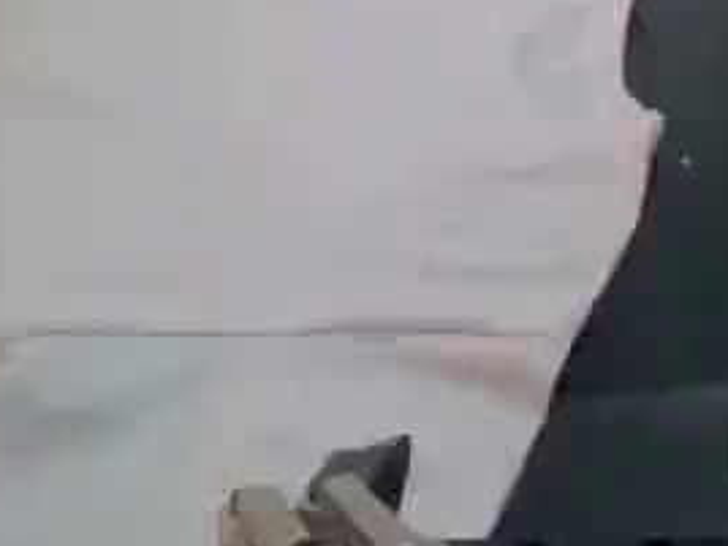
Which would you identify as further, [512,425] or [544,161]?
[544,161]

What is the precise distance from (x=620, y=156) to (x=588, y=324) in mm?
107

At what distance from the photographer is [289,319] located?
334 millimetres

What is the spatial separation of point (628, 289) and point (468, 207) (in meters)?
0.08

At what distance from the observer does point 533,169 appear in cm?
38.7

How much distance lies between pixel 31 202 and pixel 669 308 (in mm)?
276

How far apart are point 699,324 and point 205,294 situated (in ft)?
0.60

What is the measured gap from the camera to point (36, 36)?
548 mm

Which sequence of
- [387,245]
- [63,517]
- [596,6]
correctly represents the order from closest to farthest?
[63,517] → [387,245] → [596,6]

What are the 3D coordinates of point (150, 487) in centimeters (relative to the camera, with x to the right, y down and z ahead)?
(-6.1, 6.3, 28.2)

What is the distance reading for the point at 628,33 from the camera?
0.48m

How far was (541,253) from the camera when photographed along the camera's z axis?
342mm

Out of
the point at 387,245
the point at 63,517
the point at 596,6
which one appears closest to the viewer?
the point at 63,517

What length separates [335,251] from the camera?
360 mm

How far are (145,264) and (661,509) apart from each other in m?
0.22

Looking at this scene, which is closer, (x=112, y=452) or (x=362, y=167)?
(x=112, y=452)

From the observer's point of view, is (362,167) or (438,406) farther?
(362,167)

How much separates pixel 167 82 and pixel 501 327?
0.849ft

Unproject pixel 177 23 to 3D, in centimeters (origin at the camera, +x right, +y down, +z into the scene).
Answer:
(-10.6, -14.7, 54.3)

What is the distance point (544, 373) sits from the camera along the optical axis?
0.967 ft

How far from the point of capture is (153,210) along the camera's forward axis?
39.8cm

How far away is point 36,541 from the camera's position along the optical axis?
0.27 m

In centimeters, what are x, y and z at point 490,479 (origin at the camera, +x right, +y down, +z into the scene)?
(3.8, 6.1, 26.3)
